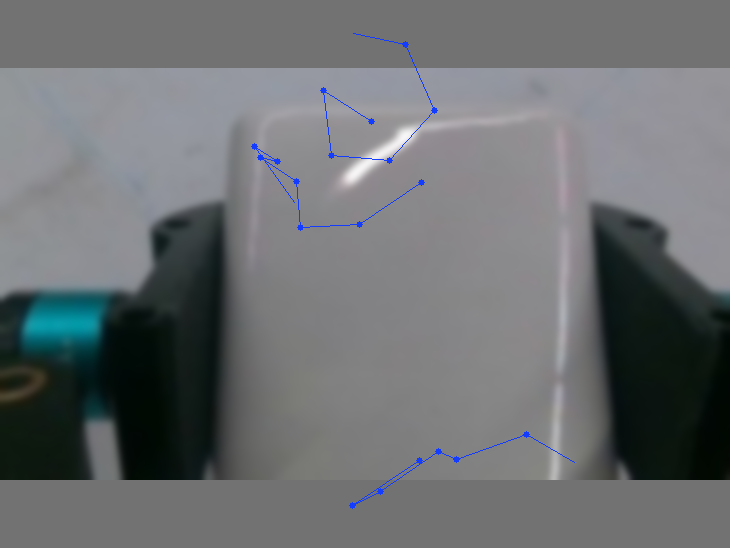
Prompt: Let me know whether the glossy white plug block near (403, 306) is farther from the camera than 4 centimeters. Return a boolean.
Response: true

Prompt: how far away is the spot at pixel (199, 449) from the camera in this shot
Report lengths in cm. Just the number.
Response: 8.4

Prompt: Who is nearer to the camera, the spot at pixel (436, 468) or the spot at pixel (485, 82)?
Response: spot at pixel (436, 468)

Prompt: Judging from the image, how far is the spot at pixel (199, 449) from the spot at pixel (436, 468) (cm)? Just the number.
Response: 2.9

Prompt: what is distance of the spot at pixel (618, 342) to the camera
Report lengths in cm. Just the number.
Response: 9.1

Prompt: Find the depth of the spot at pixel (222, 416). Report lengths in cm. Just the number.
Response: 9.0

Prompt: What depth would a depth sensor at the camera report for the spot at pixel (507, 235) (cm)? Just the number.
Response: 9.3

